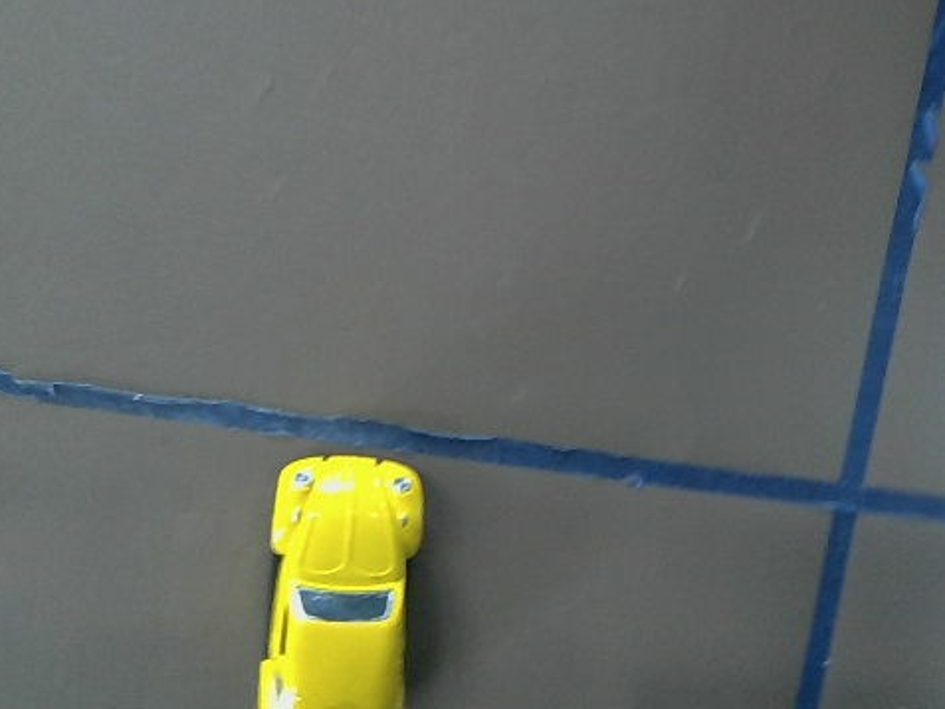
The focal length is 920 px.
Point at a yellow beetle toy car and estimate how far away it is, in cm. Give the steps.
Pixel: (349, 509)
Opposite edges: (279, 579), (405, 589)
Span in the image = √((405 - 279)² + (589 - 579)²) = 126 px
True span ≈ 4.0 cm
Distance from the camera = focal length · true span / span in the image = 920 · 4.0 / 126 = 29.2 cm
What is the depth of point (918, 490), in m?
0.36
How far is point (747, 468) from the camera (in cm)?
34.4
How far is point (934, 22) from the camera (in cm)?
34.4
